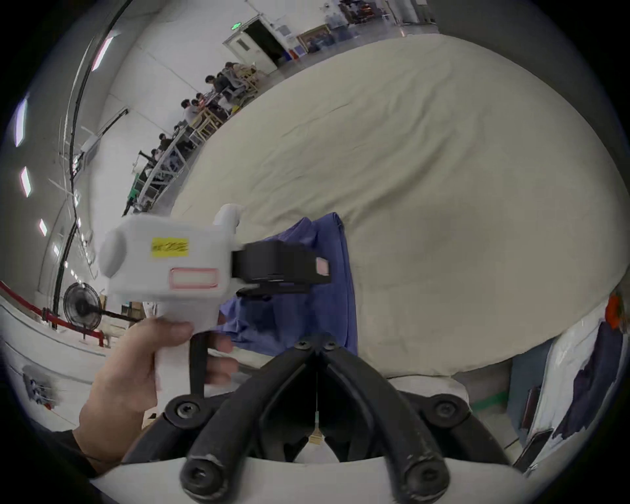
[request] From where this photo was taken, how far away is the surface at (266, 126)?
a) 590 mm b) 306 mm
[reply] a
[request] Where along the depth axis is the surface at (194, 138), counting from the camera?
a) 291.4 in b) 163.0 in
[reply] b
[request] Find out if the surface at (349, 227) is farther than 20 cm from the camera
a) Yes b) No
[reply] a
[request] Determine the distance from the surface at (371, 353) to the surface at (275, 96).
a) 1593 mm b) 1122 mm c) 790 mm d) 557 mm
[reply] b
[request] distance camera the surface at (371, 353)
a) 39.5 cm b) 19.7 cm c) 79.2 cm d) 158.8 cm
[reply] b
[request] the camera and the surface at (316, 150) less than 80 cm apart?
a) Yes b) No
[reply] a
